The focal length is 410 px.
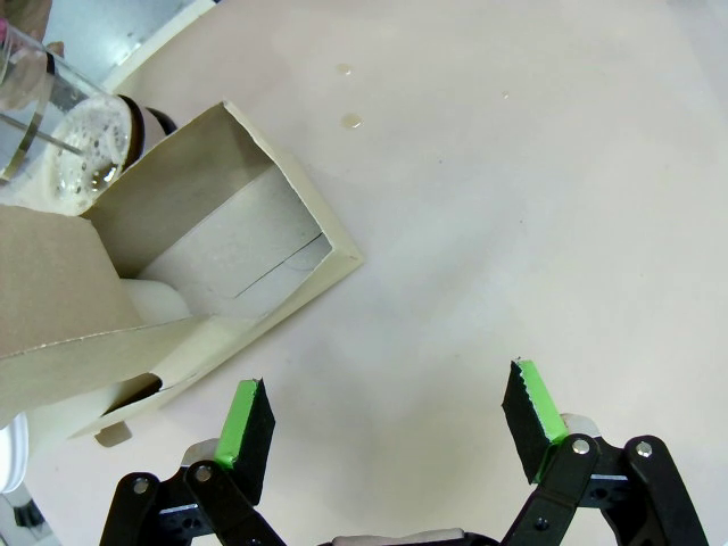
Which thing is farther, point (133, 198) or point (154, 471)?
point (154, 471)

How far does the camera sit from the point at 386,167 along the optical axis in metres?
0.24

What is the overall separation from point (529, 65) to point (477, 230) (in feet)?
0.40

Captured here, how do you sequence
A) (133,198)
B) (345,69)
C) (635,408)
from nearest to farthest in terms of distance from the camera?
(133,198) → (635,408) → (345,69)

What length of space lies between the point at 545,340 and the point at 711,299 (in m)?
0.13

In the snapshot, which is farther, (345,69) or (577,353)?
(345,69)

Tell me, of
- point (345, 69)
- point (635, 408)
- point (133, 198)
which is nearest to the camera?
point (133, 198)

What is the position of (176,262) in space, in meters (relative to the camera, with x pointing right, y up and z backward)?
(-0.126, 0.011, -0.259)

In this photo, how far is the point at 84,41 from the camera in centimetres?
26.8

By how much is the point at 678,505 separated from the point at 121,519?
0.414 feet

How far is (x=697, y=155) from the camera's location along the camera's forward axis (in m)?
0.21

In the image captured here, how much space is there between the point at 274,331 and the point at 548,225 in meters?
0.18

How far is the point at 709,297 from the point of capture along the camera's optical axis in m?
0.21

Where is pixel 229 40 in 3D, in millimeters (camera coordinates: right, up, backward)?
(-102, 182, -266)

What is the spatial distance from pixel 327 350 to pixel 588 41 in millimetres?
280

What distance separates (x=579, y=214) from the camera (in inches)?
8.86

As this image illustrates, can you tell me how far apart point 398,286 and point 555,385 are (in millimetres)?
112

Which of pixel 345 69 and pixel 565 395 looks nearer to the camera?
pixel 565 395

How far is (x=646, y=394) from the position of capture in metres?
0.21

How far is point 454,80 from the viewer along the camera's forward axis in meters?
0.24

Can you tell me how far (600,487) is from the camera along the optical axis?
0.08 metres

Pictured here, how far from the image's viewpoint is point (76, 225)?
156 millimetres

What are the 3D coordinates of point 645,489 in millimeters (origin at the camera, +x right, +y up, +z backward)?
(66, -49, -71)
